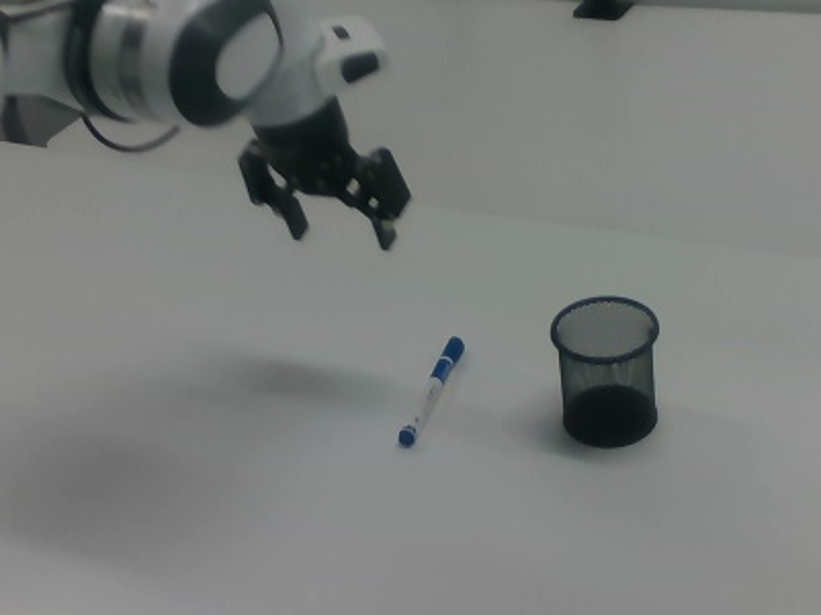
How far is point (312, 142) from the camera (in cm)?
100.7
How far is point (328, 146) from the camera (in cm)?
101.9
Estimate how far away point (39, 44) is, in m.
0.88
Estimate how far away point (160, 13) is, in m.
0.85
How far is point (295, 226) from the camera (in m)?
1.13
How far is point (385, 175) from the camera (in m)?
1.04
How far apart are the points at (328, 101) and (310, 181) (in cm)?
8.8
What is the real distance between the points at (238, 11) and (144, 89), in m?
0.09
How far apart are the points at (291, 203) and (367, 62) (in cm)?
18.8
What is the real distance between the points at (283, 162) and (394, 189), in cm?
9.7
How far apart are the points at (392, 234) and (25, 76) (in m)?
0.35
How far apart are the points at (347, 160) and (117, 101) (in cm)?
22.3
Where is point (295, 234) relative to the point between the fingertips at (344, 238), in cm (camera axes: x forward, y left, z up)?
0.8, 4.5, 0.4
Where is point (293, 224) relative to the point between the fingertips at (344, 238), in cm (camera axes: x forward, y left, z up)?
0.1, 4.7, 1.3
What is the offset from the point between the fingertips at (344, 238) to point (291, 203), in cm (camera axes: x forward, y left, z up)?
-0.5, 4.8, 3.1
